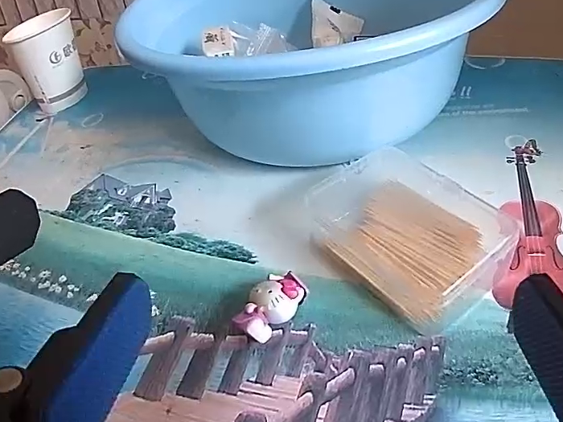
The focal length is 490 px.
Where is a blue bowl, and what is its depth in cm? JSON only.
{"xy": [306, 54], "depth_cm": 21.1}
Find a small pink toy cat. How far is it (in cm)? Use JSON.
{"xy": [273, 305], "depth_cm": 19.9}
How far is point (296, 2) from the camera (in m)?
0.42
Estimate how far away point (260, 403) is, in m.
0.18
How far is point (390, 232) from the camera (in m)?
0.24
